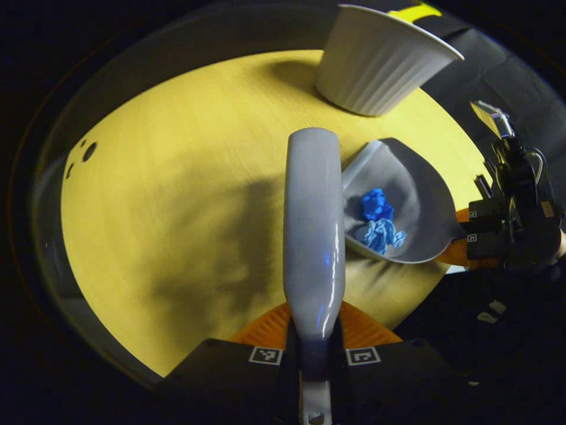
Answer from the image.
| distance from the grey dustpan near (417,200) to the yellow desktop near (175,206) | 13 inches |
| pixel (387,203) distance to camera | 8 inches |
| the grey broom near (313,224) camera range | 4 inches |
